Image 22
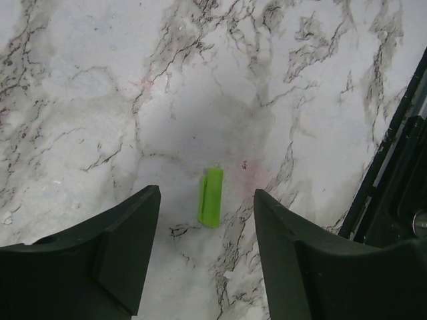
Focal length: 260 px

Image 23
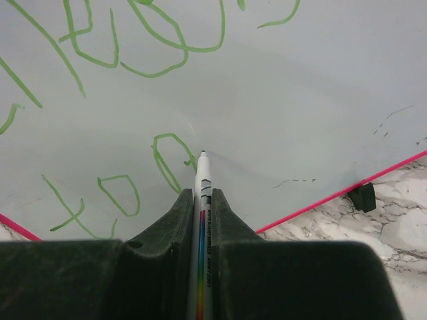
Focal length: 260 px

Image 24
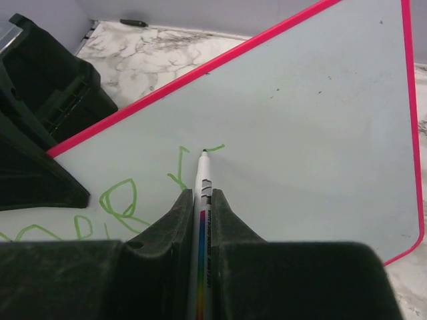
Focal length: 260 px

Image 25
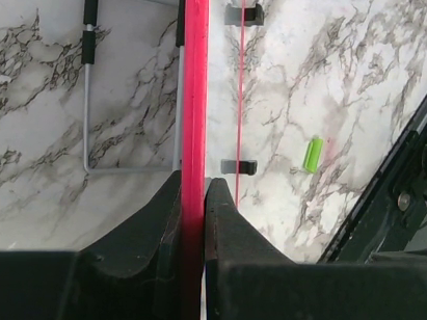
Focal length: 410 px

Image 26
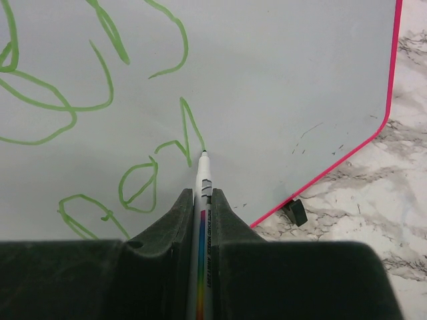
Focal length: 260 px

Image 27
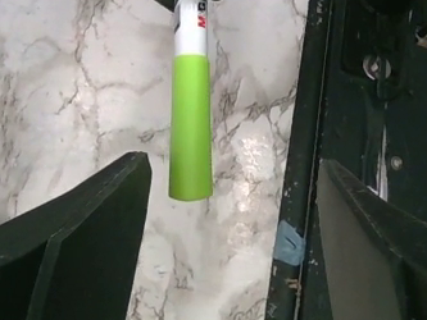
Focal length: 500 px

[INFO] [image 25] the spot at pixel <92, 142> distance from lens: 34.0 centimeters
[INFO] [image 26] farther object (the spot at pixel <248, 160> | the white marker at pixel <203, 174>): The spot at pixel <248, 160>
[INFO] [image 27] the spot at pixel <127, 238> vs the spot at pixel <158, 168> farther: The spot at pixel <158, 168>
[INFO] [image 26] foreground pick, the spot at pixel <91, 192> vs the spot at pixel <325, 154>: The spot at pixel <91, 192>
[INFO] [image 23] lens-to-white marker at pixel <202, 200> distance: 13.8 centimeters
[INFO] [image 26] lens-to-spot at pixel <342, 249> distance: 3.4 centimeters
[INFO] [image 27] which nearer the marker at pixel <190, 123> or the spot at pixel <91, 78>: The marker at pixel <190, 123>
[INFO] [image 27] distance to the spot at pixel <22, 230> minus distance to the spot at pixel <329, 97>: -38.2 centimeters
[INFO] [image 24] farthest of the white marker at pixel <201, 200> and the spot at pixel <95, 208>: The spot at pixel <95, 208>
